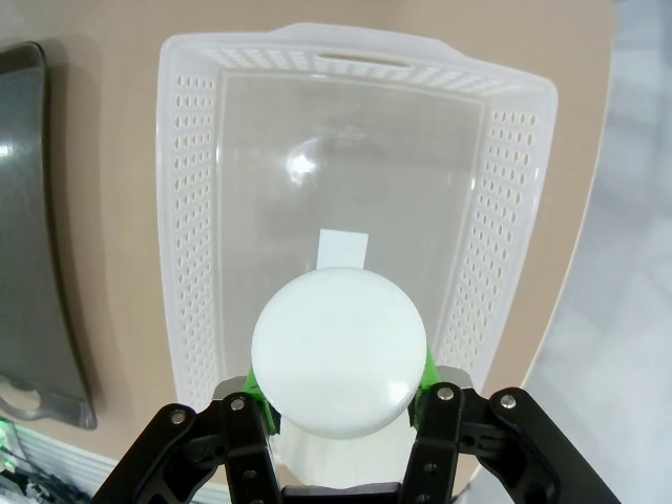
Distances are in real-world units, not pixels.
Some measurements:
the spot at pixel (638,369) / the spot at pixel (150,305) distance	111.1 centimetres.
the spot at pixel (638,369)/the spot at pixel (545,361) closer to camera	The spot at pixel (638,369).
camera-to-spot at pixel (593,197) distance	100.0 centimetres.
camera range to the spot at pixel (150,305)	30.2 centimetres.
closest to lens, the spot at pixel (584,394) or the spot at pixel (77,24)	The spot at pixel (77,24).
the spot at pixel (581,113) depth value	24.3 centimetres.
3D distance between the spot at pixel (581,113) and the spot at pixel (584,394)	106.8 centimetres.
